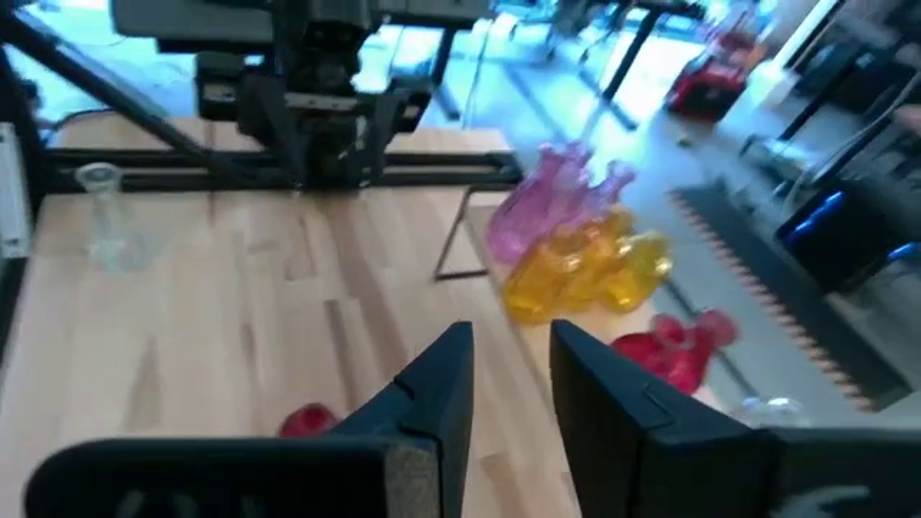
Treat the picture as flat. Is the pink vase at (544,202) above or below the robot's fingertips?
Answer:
above
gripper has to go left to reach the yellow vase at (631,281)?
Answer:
nope
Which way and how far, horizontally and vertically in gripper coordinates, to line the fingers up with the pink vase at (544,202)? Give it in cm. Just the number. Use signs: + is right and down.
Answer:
[+7.0, +6.1]
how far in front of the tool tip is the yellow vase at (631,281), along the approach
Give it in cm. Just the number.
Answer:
37.6
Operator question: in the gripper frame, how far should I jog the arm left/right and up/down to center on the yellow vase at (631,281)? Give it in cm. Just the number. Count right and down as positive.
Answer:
[+16.7, +14.5]
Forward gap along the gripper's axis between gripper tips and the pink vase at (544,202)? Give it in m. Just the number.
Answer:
0.394
